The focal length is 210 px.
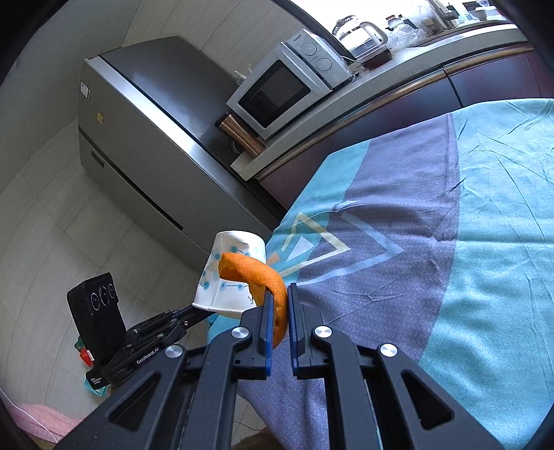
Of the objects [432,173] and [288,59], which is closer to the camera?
[432,173]

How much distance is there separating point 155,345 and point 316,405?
147 mm

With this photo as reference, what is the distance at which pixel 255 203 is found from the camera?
80.7cm

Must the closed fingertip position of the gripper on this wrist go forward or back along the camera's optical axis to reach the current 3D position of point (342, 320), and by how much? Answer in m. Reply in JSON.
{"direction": "forward", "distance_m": 0.039}

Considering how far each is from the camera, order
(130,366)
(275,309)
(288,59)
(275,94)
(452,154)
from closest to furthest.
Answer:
(275,309)
(130,366)
(452,154)
(288,59)
(275,94)

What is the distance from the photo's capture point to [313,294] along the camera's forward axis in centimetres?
21.2

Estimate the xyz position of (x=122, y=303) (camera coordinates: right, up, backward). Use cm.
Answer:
(-101.9, -41.1, -106.5)

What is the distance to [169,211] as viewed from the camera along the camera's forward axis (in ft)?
3.156

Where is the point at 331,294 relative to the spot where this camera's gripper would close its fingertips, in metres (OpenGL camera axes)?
(0.049, -0.016, -0.065)

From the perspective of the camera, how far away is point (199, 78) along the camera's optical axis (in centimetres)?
75.7

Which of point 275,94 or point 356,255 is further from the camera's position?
point 275,94

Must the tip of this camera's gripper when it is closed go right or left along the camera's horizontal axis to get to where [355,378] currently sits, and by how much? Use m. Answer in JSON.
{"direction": "right", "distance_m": 0.022}

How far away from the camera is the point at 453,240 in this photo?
0.431ft

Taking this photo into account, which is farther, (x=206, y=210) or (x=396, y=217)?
(x=206, y=210)

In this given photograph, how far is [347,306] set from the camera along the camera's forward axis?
6.87 inches

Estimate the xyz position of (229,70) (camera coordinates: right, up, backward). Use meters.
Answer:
(-0.283, 0.959, -0.900)

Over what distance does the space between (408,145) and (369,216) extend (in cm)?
14.6

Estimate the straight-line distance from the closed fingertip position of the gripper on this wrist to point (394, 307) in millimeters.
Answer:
89

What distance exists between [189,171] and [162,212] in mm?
435

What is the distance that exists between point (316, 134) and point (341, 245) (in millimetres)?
443

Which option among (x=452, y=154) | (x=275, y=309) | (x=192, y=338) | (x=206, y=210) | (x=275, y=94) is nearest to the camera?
(x=275, y=309)

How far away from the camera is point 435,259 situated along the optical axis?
13.3cm

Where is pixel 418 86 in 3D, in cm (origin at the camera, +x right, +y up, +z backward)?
(33.2, 36.7, -32.3)

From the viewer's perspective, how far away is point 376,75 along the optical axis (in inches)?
14.49

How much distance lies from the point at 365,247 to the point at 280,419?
18.4 centimetres

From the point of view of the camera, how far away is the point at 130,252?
1189mm

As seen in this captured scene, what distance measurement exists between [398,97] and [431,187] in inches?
14.62
